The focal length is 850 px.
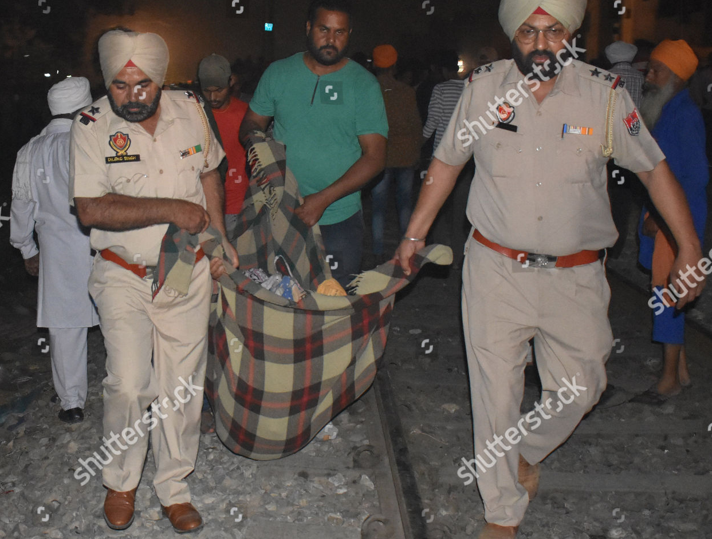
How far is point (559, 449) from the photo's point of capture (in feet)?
17.4

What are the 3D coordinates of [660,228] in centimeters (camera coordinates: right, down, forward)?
(201, -27, 567)

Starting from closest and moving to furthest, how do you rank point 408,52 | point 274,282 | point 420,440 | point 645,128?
point 645,128 → point 274,282 → point 420,440 → point 408,52

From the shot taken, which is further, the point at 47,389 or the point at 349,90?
the point at 47,389

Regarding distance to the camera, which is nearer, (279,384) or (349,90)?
(279,384)

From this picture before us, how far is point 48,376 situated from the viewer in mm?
6655

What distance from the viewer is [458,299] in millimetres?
8755

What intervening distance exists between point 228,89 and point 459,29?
41671 millimetres

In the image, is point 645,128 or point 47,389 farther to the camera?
point 47,389

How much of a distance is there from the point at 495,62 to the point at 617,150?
0.69m

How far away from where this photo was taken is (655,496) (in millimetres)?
4694

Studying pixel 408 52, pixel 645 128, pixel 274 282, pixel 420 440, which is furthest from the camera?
pixel 408 52

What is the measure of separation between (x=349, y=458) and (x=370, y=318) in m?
1.14

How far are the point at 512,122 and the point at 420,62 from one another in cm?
898

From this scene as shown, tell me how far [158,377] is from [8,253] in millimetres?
8104

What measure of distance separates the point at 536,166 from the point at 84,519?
9.37 ft

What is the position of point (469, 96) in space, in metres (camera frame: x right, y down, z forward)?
(0.52, -0.80, 3.92)

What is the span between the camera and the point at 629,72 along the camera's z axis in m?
7.79

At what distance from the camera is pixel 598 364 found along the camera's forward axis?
13.1ft

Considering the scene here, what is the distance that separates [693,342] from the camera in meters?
7.05

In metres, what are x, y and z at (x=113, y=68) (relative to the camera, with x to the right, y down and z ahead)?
(-1.11, -0.92, 3.86)

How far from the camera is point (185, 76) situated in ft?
158

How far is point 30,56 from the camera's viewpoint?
1575 inches
